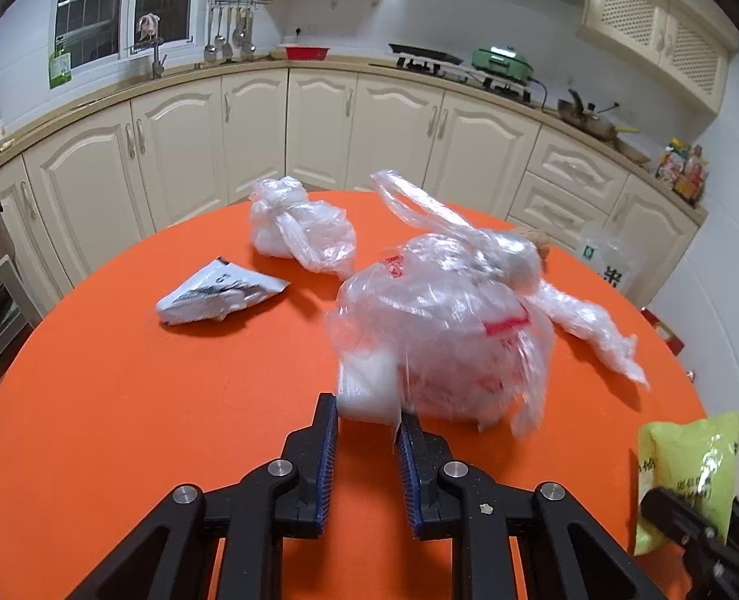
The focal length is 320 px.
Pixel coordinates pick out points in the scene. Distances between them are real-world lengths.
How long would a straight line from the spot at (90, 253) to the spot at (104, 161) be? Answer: 13.1 inches
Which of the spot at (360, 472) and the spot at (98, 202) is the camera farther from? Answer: The spot at (98, 202)
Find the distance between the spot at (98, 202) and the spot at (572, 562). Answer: 51.4 inches
